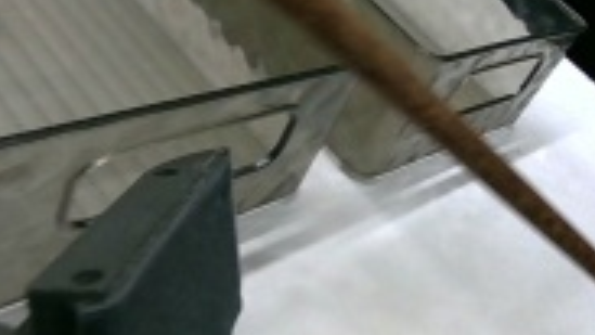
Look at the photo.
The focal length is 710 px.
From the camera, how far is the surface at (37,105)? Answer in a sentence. Looking through the camera, the surface at (37,105) is about 0.291 meters away.
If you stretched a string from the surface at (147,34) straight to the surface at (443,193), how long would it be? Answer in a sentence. A string stretched from the surface at (147,34) to the surface at (443,193) would measure 0.162 meters.
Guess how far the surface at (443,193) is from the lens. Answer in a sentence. From the viewpoint of this photo, the surface at (443,193) is 0.348 meters away.
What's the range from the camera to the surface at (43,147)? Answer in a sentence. The depth of the surface at (43,147) is 0.183 meters.
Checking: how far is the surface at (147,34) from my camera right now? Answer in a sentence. From the lens, the surface at (147,34) is about 0.349 meters away.
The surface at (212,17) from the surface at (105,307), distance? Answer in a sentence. The distance from the surface at (212,17) to the surface at (105,307) is 0.271 meters.
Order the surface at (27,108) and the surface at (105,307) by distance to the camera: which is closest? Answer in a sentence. For the surface at (27,108) versus the surface at (105,307), closer to the camera is the surface at (105,307).
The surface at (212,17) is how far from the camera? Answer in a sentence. The distance from the camera to the surface at (212,17) is 0.330 meters.
